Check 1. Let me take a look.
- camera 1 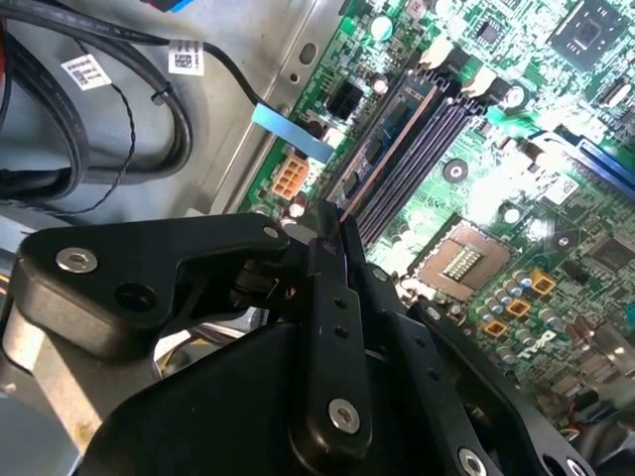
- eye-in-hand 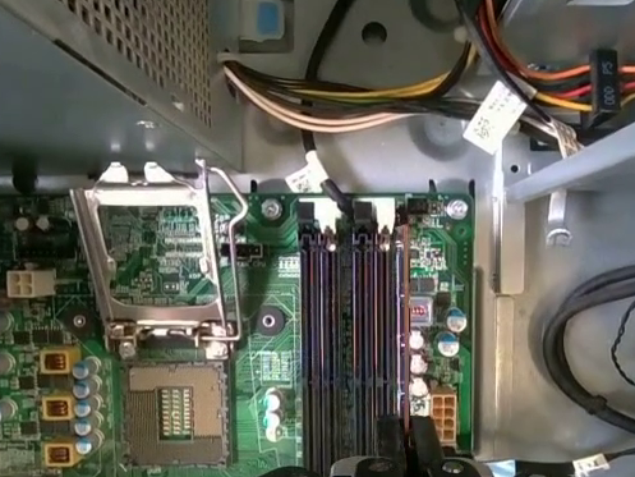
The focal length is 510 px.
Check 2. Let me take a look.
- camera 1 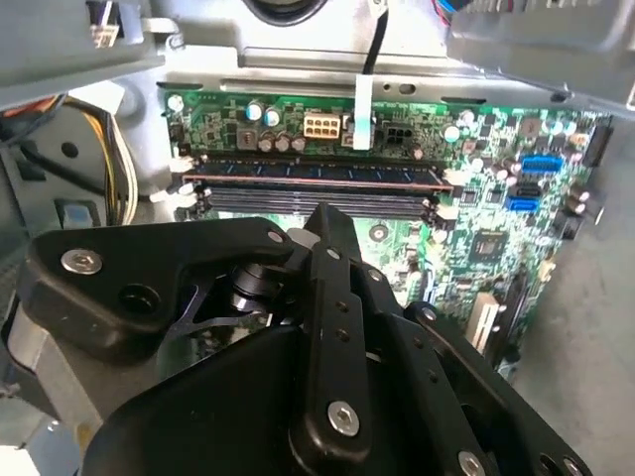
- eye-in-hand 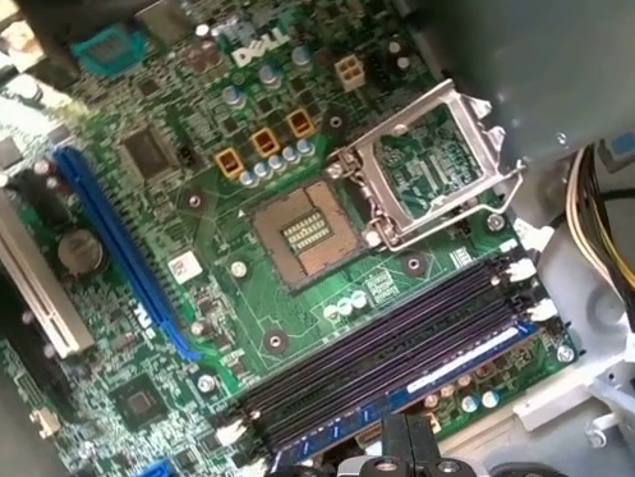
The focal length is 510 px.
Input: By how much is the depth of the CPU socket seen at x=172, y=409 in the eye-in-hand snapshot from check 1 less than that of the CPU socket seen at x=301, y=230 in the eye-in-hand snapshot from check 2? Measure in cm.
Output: 3.6 cm.
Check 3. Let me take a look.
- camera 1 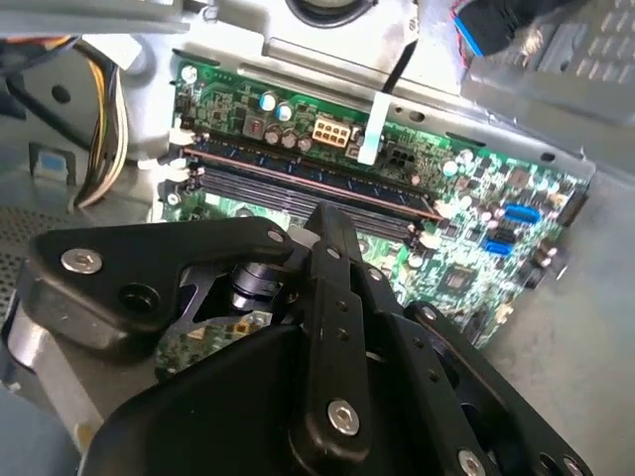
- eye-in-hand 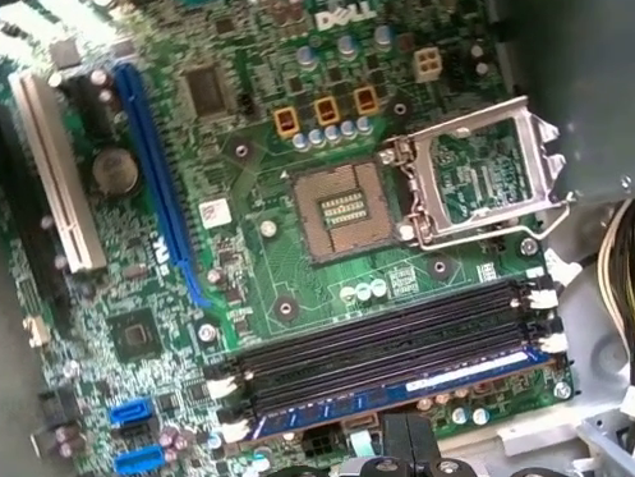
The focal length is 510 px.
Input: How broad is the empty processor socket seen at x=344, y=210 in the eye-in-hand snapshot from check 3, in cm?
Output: 4.0 cm.
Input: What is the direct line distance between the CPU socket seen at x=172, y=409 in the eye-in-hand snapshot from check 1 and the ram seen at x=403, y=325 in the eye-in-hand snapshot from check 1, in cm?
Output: 9.8 cm.
